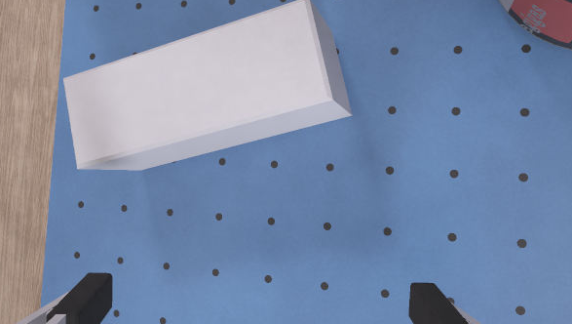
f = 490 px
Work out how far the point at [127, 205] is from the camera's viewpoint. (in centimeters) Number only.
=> 19.7
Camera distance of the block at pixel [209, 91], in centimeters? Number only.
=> 14.5
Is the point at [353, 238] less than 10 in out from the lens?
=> Yes.
